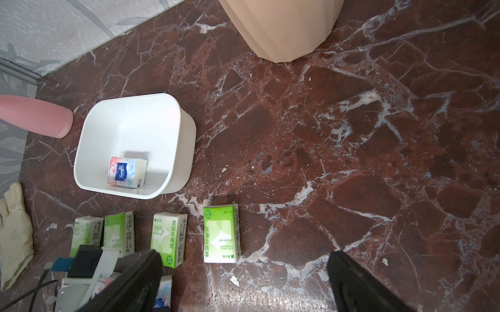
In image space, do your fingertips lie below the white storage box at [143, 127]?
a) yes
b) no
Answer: a) yes
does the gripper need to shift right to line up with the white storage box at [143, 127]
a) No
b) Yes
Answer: a) No
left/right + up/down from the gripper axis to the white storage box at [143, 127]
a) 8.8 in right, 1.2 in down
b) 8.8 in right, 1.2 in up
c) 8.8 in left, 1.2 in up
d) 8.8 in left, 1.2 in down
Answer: d) 8.8 in left, 1.2 in down
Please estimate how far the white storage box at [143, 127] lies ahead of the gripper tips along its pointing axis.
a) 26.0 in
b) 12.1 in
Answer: b) 12.1 in
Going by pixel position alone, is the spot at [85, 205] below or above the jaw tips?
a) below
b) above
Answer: b) above
